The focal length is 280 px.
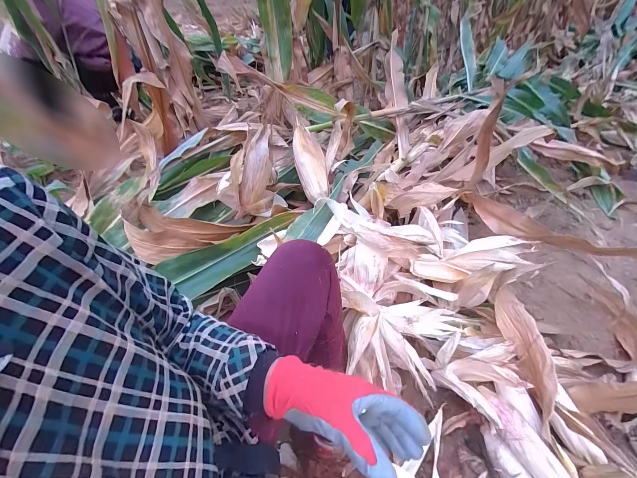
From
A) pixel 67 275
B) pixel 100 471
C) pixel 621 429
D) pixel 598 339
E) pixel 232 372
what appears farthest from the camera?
pixel 598 339

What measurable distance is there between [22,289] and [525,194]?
5.143 feet

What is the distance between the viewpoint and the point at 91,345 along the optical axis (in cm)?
20.7

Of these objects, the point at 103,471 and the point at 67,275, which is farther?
the point at 67,275

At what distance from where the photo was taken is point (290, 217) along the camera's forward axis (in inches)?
29.68

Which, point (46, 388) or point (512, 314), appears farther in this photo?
point (512, 314)

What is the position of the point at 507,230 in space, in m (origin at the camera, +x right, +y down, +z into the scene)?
(0.565, -0.026, 0.828)

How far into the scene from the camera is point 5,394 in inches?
6.03

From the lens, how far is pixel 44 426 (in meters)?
0.163

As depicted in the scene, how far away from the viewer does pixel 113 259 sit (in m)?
0.267

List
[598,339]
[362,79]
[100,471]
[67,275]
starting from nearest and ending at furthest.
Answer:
[100,471] → [67,275] → [598,339] → [362,79]

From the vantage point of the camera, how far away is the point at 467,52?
1.394 meters

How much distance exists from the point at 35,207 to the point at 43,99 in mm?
2286

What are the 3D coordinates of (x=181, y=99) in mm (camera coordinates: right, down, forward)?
(-530, -541, 1067)

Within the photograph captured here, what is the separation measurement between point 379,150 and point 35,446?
108.0 cm

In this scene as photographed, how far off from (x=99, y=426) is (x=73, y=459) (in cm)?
2.4

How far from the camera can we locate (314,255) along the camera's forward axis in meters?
0.455

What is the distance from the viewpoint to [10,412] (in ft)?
0.501

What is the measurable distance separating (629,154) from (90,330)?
2.573 metres

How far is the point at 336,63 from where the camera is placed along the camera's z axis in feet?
4.027

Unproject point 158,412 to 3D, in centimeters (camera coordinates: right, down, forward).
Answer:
(-13.6, 14.7, 23.4)

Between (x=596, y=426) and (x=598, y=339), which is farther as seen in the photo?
(x=598, y=339)

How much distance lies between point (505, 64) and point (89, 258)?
220.0 cm
